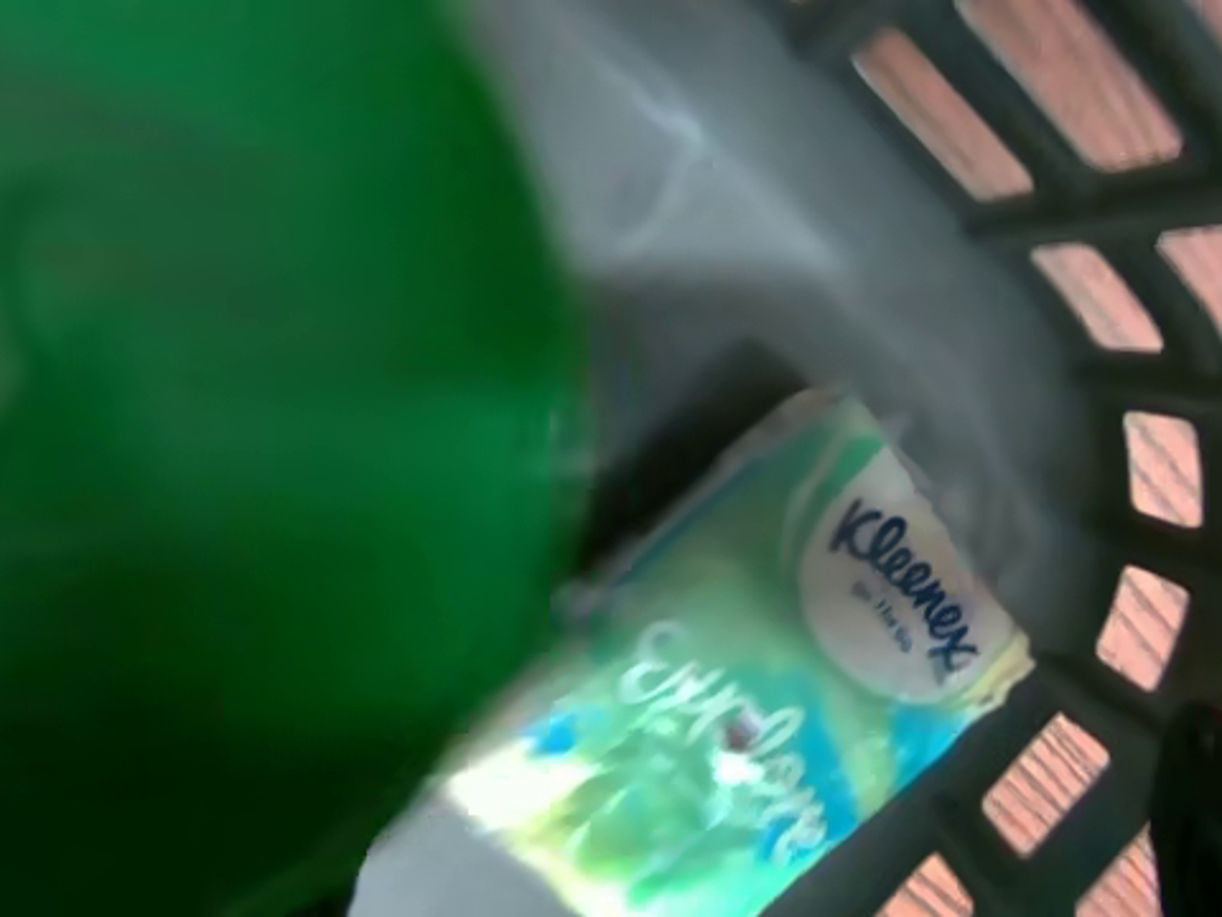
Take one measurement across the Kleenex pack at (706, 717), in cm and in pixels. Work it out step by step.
True span ≈ 7.3 cm
Edge pixels: (536, 870), (932, 515)
Span in pixels = √((932 − 536)² + (870 − 515)²) = 532 px
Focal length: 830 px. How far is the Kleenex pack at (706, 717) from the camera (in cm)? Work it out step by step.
Depth = focal length × true span / span in pixels = 830 × 7.3 / 532 = 11.4 cm
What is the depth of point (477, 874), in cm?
14.5
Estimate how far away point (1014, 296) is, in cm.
13.2
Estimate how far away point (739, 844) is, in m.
0.115
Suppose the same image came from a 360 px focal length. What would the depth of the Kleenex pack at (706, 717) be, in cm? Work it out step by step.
Depth = focal length × true span / span in pixels = 360 × 7.3 / 532 = 4.9 cm
